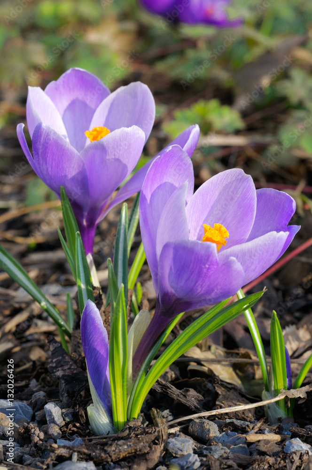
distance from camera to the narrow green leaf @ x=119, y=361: 8.5 inches
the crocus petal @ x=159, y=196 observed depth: 8.5 inches
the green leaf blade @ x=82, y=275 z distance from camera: 9.5 inches
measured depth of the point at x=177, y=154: 8.4 inches
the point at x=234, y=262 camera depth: 7.6 inches
